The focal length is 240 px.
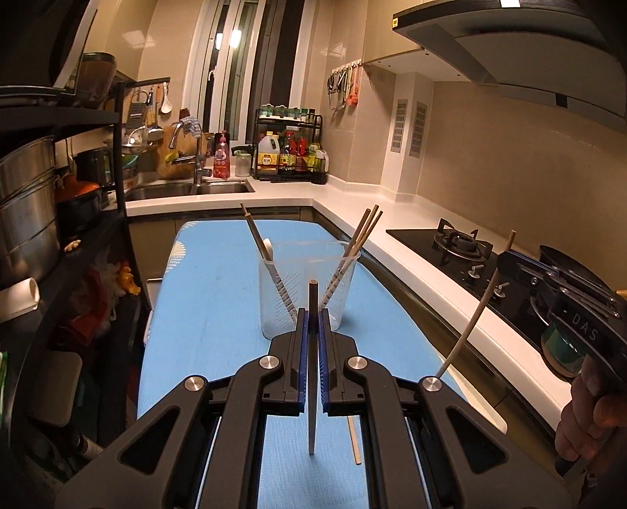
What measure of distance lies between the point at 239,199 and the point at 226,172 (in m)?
0.503

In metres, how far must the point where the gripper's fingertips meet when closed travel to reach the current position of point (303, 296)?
0.240

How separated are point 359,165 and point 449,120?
53.8 centimetres

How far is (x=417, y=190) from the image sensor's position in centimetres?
119.8

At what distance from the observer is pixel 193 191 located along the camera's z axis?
1.113 metres

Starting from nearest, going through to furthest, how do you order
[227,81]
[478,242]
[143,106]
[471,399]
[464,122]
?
[471,399], [478,242], [464,122], [143,106], [227,81]

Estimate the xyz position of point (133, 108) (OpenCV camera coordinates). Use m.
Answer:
(-1.059, -0.858, 0.907)

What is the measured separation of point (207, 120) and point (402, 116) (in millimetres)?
1164

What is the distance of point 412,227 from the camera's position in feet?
2.772

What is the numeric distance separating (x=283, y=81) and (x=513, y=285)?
64.95 inches

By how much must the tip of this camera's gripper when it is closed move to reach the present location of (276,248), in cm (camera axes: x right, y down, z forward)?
(-5.7, -4.5, 23.0)

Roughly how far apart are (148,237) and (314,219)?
2.409ft

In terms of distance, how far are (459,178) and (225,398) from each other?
3.912 ft

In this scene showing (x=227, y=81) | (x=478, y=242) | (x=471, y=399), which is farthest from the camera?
(x=227, y=81)

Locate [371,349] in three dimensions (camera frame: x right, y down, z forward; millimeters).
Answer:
(100, 164, 388)

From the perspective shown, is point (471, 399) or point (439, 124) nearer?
point (471, 399)

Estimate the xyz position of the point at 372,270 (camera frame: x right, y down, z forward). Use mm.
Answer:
(175, 47, 706)

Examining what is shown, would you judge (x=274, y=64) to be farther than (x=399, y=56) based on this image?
Yes

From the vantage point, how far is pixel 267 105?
3.801ft

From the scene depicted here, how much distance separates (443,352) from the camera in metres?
0.429

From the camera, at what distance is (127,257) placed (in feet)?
2.599

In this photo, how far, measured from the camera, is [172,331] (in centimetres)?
35.5

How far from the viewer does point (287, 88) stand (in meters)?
1.317

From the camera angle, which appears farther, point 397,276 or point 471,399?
point 397,276

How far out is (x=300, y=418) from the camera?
10.36 inches

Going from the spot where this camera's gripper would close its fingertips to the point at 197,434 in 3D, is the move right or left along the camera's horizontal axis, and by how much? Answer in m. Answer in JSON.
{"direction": "left", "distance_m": 0.033}

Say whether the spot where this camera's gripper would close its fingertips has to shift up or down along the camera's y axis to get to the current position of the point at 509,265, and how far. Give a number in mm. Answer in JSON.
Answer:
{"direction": "up", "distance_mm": 27}
